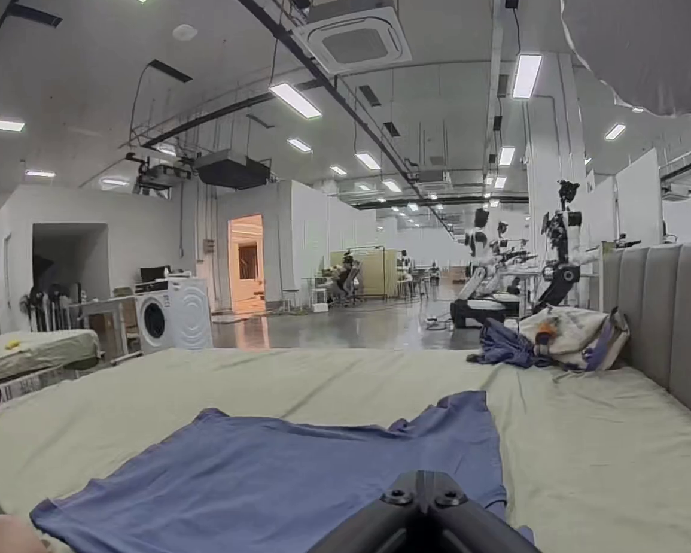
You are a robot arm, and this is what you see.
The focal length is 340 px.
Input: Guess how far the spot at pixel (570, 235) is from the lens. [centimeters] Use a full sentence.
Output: Seen from the camera, the spot at pixel (570, 235) lies at a depth of 222 cm.
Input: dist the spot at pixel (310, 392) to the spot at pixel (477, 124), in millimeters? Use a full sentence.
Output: The straight-line distance between the spot at pixel (310, 392) and the spot at pixel (477, 124) is 8514 mm.
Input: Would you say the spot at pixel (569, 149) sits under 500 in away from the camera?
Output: yes
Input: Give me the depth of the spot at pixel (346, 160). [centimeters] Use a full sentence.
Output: The spot at pixel (346, 160) appears at a camera distance of 868 cm.
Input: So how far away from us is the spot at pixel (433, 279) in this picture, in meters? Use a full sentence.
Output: The estimated depth of the spot at pixel (433, 279) from the camera is 7.75 m.
